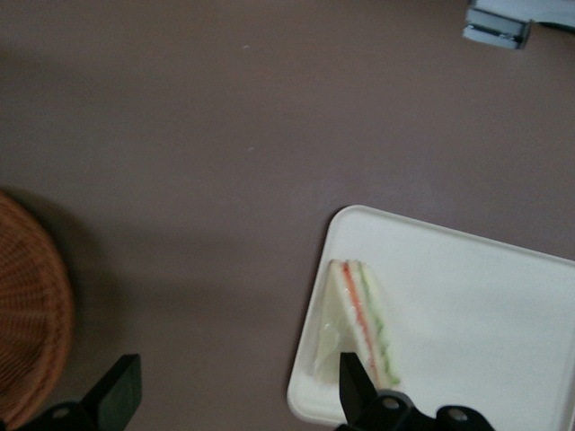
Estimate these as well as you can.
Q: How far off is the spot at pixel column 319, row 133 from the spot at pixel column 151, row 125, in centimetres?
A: About 19.7 centimetres apart.
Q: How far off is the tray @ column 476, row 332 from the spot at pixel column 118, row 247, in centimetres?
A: About 44.4 centimetres apart.
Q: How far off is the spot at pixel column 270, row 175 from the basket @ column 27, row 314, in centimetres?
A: About 30.6 centimetres apart.
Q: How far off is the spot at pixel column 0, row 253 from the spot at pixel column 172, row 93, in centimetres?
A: About 25.4 centimetres apart.
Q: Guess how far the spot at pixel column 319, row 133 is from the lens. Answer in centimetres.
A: It's about 42.0 centimetres away.
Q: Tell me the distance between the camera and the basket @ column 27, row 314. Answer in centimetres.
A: Maybe 37.4 centimetres.
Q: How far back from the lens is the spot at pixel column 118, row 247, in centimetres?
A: Close to 39.8 centimetres.
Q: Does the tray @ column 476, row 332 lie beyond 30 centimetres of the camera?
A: Yep
